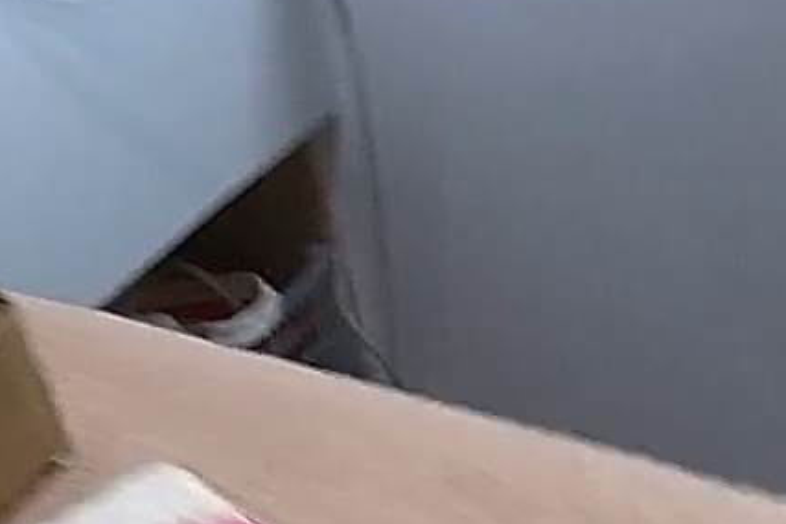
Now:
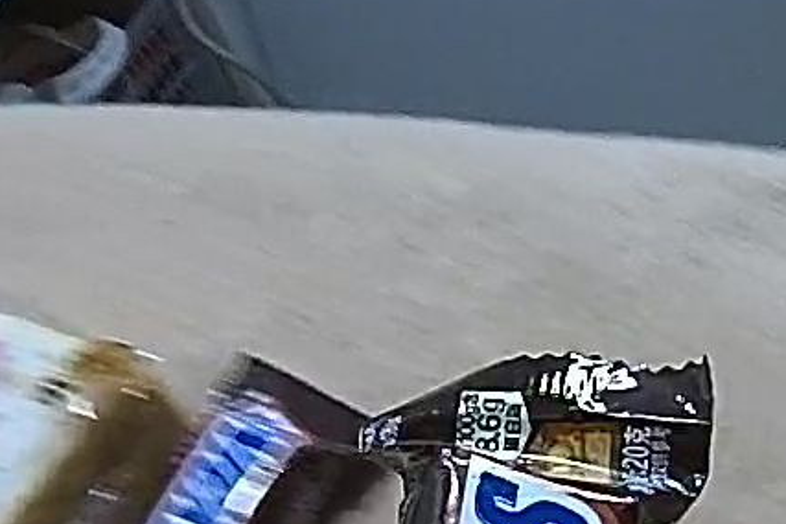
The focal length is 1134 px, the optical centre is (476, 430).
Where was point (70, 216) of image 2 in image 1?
[316, 466]
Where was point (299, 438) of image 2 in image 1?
out of view
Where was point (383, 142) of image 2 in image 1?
[603, 469]
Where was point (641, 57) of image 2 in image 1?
[744, 422]
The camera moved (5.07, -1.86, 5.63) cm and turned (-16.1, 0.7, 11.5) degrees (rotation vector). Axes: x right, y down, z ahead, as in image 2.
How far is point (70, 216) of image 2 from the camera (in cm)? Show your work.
In image 1: (316, 466)
Lens distortion: too large to triangulate
Estimated depth ~ 30.2 cm
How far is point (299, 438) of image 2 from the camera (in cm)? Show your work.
In image 1: out of view, so can't triangulate
Estimated depth ~ 22.4 cm
